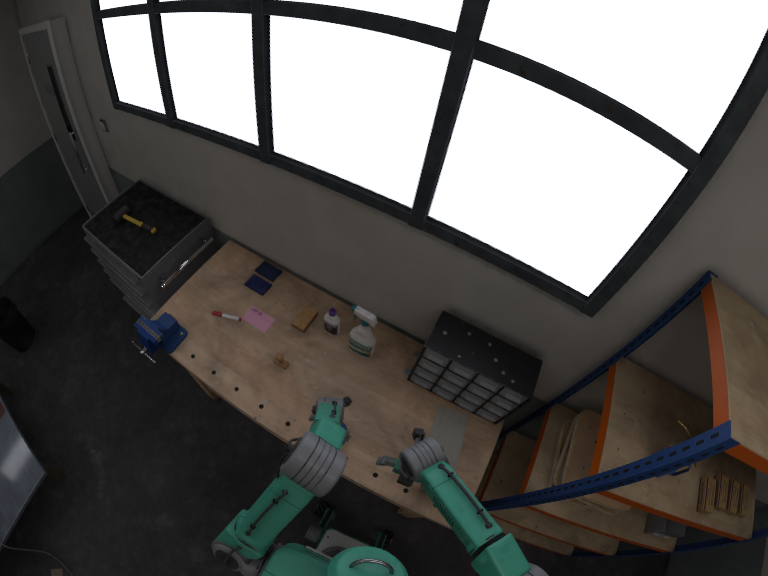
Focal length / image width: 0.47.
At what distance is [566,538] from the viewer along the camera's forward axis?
4.267 ft

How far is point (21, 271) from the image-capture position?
7.341 feet

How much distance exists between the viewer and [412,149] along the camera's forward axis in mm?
851

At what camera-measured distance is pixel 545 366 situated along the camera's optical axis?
47.12 inches

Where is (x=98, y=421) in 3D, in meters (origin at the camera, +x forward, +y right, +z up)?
(1.741, -1.902, -0.889)

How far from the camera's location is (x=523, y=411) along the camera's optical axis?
147.7 centimetres

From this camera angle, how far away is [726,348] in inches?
19.28

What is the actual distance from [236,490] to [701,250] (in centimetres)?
231.5

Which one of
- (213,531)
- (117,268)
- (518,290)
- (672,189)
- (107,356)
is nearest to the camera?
(672,189)

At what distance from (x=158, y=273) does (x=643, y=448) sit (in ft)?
6.542

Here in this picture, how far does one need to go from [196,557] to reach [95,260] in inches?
100.24

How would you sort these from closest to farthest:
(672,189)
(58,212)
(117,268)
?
(672,189)
(117,268)
(58,212)

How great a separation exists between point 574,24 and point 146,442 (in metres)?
2.668

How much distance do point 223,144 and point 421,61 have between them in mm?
805

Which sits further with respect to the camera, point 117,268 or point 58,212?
point 58,212

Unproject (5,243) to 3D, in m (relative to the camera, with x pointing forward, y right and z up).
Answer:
(2.030, -3.617, 0.425)

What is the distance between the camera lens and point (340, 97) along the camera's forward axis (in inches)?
32.68

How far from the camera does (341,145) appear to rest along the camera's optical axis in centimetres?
94.4

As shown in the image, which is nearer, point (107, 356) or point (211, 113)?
point (211, 113)

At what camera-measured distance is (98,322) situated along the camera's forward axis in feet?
7.053

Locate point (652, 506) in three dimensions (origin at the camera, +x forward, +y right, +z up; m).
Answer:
(0.670, 0.750, -0.611)

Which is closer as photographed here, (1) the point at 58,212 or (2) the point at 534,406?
(2) the point at 534,406

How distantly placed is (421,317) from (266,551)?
96.3cm
